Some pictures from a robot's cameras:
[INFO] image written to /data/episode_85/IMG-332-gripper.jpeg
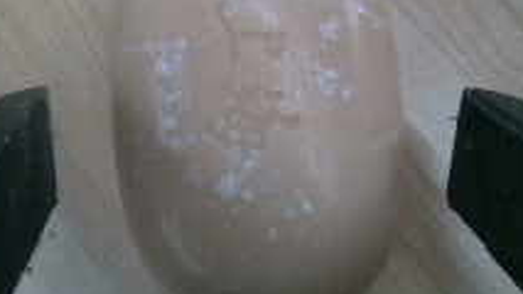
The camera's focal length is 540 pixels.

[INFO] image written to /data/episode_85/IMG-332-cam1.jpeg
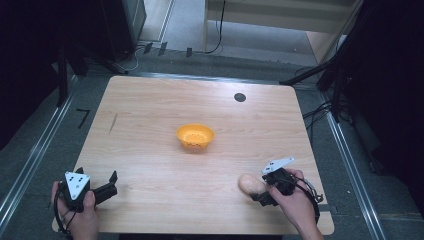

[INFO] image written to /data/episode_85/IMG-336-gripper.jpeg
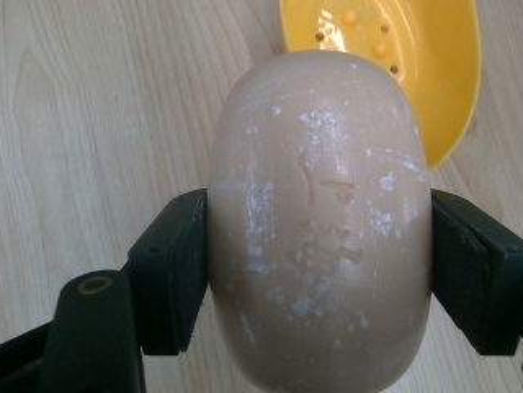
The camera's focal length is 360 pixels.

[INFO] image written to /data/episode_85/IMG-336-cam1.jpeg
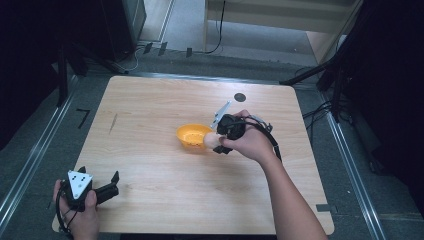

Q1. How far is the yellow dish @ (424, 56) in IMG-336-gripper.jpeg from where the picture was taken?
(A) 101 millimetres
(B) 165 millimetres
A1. (B)

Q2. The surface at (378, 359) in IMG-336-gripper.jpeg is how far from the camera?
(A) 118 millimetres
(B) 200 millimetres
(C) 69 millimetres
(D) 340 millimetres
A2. (C)

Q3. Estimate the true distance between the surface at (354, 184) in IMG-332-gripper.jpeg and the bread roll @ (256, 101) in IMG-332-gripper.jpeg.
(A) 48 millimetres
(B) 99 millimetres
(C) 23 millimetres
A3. (C)

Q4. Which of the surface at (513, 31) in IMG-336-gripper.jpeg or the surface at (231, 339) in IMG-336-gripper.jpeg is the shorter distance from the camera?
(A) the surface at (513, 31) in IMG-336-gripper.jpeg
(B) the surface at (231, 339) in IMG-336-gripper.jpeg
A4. (B)

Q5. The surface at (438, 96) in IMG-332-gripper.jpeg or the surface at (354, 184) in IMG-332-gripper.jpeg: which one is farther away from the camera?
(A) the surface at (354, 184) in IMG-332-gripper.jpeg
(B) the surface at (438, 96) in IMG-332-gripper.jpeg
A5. (B)

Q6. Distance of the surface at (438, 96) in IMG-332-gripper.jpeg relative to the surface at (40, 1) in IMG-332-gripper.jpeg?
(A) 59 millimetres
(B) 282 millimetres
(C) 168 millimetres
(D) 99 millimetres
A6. (D)

